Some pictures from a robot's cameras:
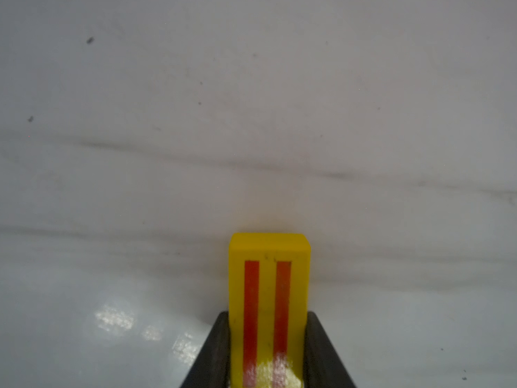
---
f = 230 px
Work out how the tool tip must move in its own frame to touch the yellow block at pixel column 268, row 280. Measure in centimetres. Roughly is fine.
right: 0 cm; up: 3 cm; back: 0 cm
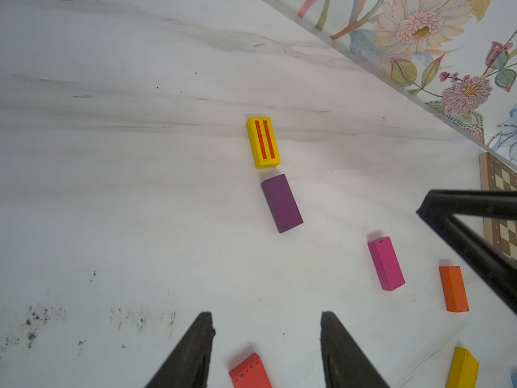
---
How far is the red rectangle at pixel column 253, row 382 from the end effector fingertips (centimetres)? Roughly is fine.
about 16 cm
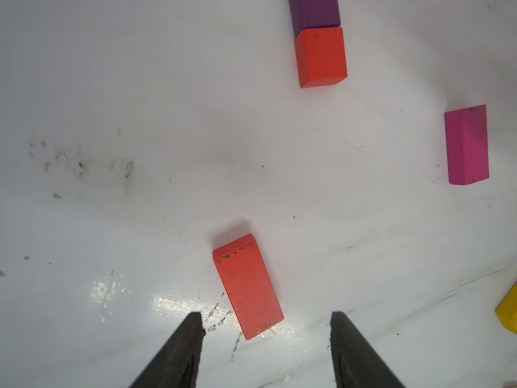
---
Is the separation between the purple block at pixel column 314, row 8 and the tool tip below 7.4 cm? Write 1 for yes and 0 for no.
0
